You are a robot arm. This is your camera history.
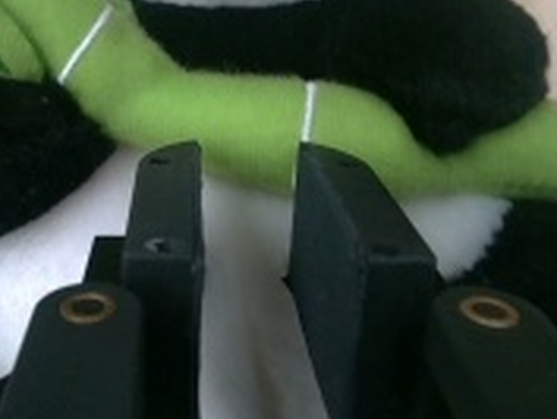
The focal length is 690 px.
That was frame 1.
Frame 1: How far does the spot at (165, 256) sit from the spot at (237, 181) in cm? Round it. 5
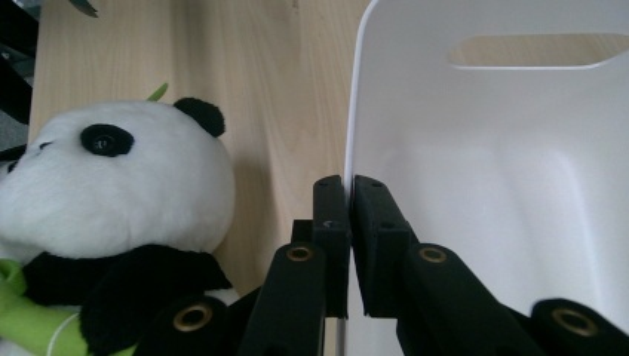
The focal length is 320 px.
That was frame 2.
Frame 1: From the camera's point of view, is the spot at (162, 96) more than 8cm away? Yes.
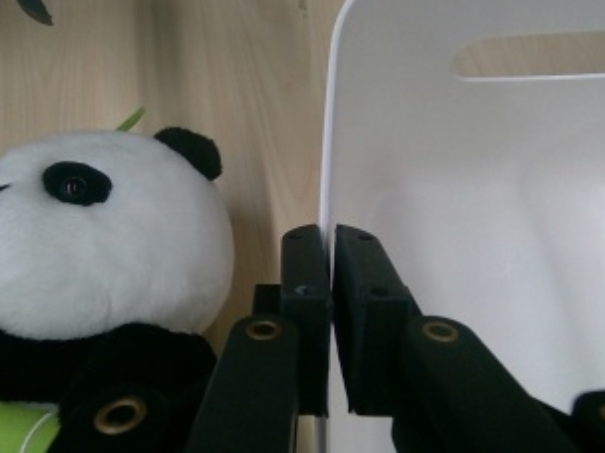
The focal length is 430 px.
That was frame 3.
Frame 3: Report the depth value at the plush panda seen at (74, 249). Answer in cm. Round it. 15
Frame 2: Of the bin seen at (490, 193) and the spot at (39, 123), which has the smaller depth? bin seen at (490, 193)
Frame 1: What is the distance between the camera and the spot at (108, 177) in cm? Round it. 12
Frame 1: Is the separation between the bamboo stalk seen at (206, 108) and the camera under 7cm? No.
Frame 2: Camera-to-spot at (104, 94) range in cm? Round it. 30
